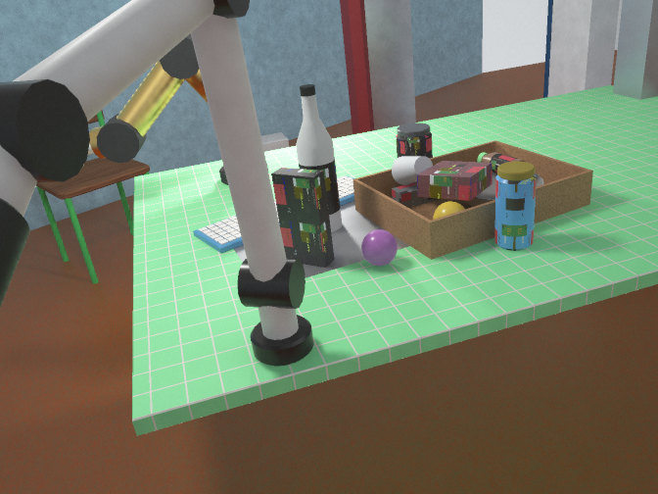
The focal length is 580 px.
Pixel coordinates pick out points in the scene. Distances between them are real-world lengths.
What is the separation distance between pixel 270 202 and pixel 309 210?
0.305 meters

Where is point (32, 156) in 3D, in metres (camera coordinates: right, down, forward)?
(-0.197, -0.060, 0.387)

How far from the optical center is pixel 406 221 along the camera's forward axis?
111.6 centimetres

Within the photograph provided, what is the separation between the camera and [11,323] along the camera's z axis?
8.214ft

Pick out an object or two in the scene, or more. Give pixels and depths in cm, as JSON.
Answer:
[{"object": "jar", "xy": [515, 205], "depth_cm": 102.2}, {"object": "ball", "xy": [379, 247], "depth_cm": 103.3}, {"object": "bottle", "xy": [318, 152], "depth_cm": 115.1}, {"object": "box", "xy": [304, 215], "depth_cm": 105.9}]

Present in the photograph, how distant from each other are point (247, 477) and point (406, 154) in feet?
3.193

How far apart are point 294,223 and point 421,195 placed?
27.5 cm

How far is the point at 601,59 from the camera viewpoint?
7.555 feet

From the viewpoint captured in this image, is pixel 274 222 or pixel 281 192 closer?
pixel 274 222

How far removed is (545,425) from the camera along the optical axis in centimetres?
164.0

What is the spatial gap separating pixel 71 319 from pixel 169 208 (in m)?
1.292

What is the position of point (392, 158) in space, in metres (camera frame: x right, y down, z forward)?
(0.178, -0.249, 1.628)

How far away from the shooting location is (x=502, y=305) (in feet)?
2.995

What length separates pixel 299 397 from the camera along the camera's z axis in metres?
1.869

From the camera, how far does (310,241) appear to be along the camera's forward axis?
1080mm

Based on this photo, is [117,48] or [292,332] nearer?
[117,48]

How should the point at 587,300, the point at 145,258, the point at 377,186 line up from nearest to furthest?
1. the point at 587,300
2. the point at 145,258
3. the point at 377,186

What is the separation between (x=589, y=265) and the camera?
3.254 ft
